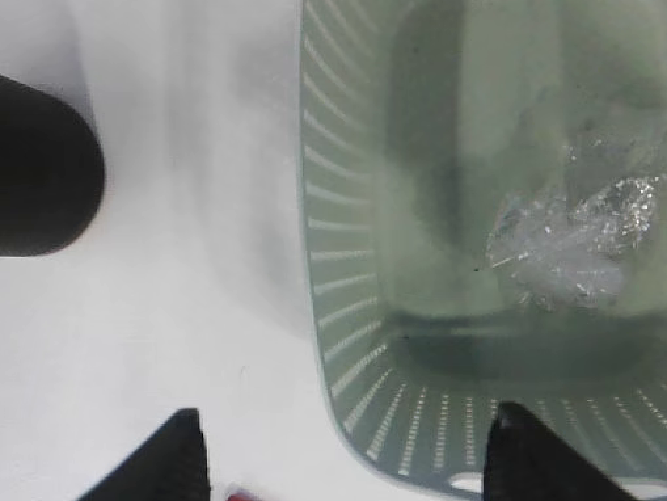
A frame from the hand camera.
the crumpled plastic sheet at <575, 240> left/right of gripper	right
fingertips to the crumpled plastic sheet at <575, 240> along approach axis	15.5 centimetres
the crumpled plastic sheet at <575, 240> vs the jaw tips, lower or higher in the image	higher
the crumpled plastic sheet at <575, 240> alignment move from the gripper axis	right: 10.2 centimetres; down: 2.2 centimetres
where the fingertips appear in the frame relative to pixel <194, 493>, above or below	above
